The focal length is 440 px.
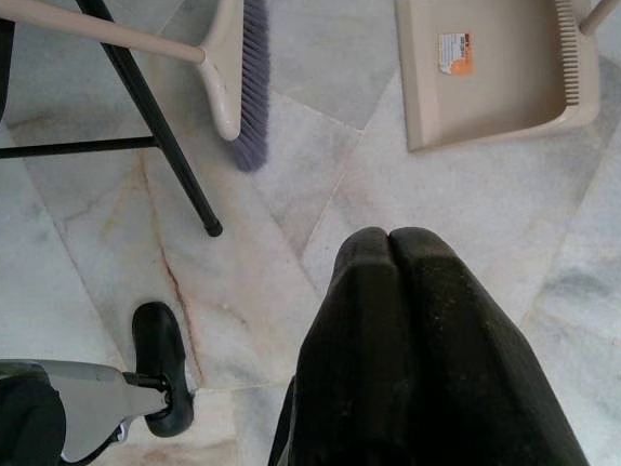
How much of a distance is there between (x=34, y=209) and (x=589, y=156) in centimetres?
86.5

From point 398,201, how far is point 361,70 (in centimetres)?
21.1

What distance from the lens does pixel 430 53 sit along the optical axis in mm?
643

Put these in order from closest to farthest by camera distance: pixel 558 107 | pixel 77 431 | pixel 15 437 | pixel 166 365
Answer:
1. pixel 15 437
2. pixel 77 431
3. pixel 558 107
4. pixel 166 365

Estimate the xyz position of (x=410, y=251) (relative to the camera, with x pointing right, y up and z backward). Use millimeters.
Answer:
(17, -3, -75)

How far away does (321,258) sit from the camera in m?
0.66

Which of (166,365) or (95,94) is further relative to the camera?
(95,94)

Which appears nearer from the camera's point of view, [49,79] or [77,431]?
[77,431]

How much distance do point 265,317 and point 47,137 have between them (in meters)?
0.47

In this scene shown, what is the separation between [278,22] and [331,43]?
0.10 metres

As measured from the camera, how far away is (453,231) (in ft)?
2.08

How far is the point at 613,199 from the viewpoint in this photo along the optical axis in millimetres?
612

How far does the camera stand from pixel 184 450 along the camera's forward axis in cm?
66.7

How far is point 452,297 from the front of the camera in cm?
6.3

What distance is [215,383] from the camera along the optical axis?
664mm

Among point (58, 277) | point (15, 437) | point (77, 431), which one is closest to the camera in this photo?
point (15, 437)

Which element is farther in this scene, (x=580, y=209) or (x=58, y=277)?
(x=58, y=277)

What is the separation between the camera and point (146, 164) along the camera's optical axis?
0.70 m

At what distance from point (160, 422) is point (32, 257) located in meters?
0.34

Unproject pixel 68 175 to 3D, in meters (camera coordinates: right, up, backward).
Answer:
(-0.394, 0.093, -0.716)

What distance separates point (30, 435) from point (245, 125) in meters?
0.42

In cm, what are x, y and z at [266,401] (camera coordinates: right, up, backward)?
(-6.5, -24.9, -65.3)

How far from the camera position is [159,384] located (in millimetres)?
602
